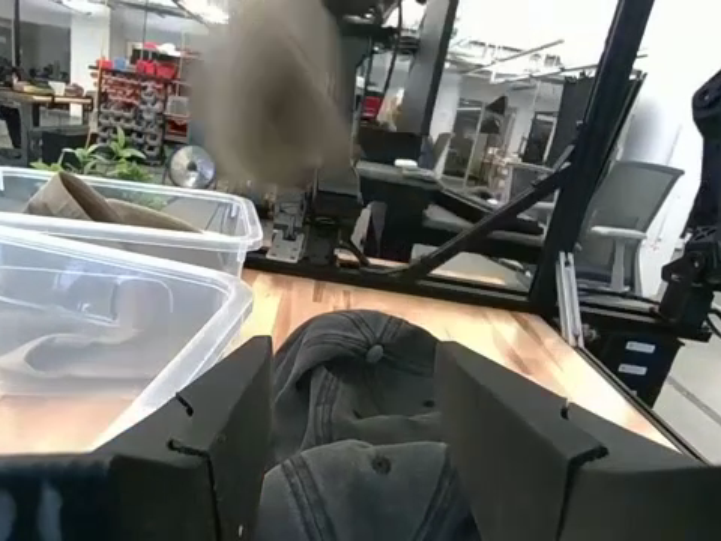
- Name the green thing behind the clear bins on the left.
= A leafy plant
- Tell me how far it is between pixel (430, 347) and the dark cap located at (356, 382). (Unit: inches) No need to be exact. Digits only.
= 4
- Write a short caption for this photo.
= Robot gripper over dark caps on a wooden table
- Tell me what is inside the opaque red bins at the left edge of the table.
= The bins there are clear plastic, not opaque red; they seem to hold fabric items.
